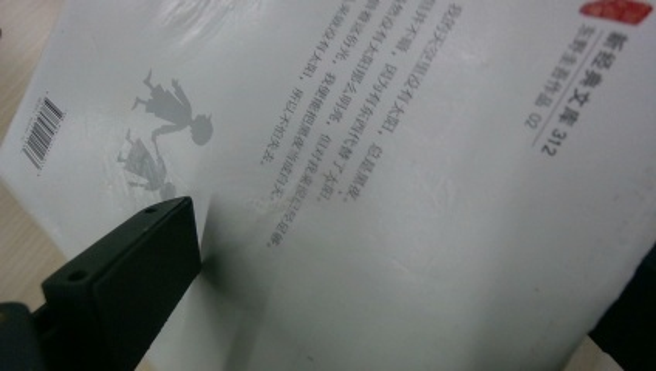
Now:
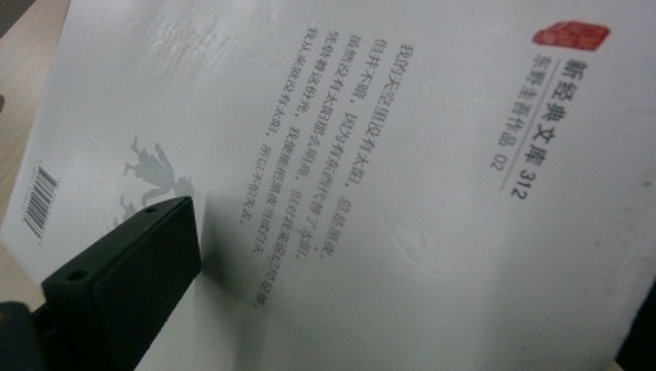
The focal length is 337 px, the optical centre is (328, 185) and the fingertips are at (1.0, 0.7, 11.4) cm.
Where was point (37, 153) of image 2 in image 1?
[45, 83]
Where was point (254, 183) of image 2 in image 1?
[281, 125]
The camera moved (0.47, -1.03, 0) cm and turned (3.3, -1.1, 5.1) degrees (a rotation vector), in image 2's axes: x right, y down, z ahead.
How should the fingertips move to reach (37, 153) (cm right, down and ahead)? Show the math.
Match in image 1: (45, 83)
Lens distortion: small
Without the rotation = (45, 83) rotated by (-3.3, 1.1, -5.1) degrees = (53, 130)
Shift in y = 130 - 153 = -23 px
Pixels from centre = 130 - 185 = -55 px
Depth = (focal length × move down - pixels from centre × move ahead) / shift = (337 × (-1.03) - (-55) × 0) / (-23) = (-347.11 - 0) / (-23) = -347.11 / (-23) = 15.1 cm
Right of the camera ≈ -13.2 cm
Down from the camera ≈ -1.5 cm
Offset = (right, down, depth) - fingertips = (-13.2, -1.5, 15.1) - (1.0, 0.7, 11.4) = (-14.2, -2.2, 3.7) cm
Between the fingers? no
